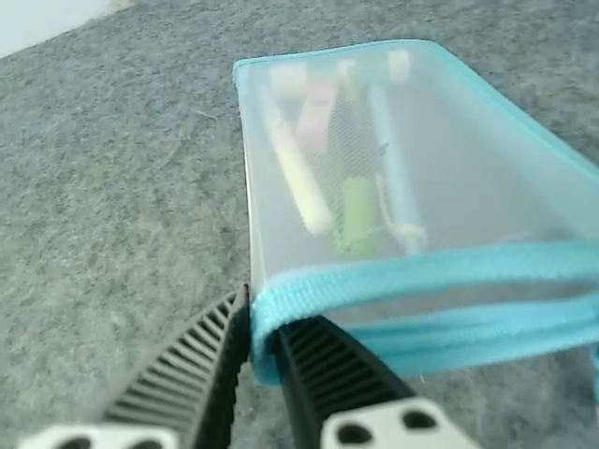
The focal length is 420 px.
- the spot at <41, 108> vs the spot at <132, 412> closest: spot at <132, 412>
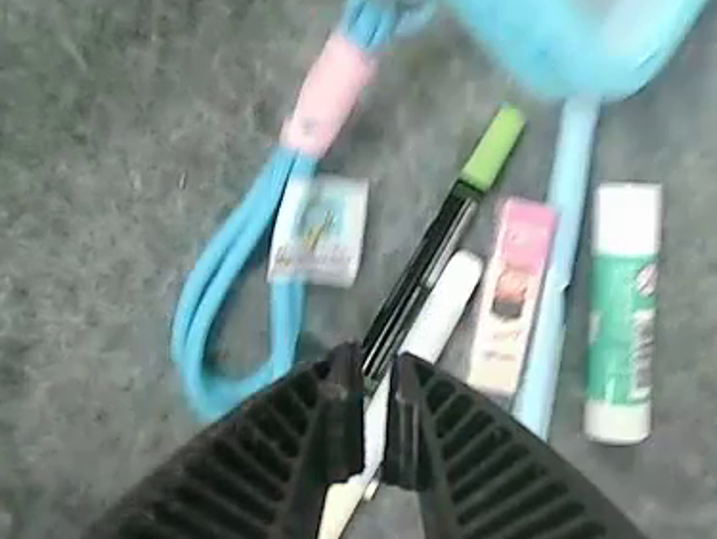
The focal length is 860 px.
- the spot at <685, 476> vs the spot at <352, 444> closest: spot at <352, 444>
